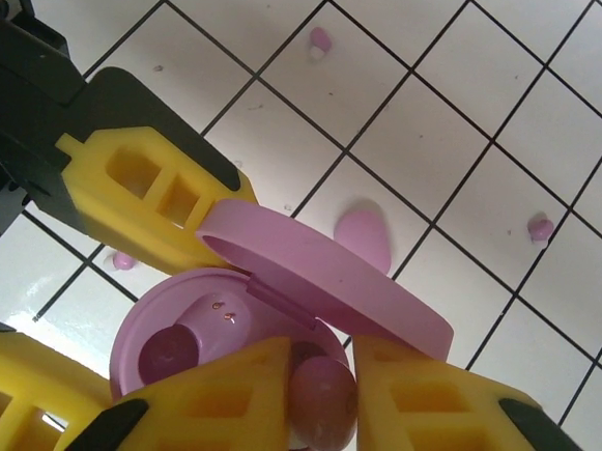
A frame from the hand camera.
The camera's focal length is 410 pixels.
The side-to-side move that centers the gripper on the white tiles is 15.4 centimeters to the right.
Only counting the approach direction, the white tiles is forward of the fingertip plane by 32.9 centimeters.
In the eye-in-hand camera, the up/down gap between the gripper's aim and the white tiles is 0.9 centimeters up.
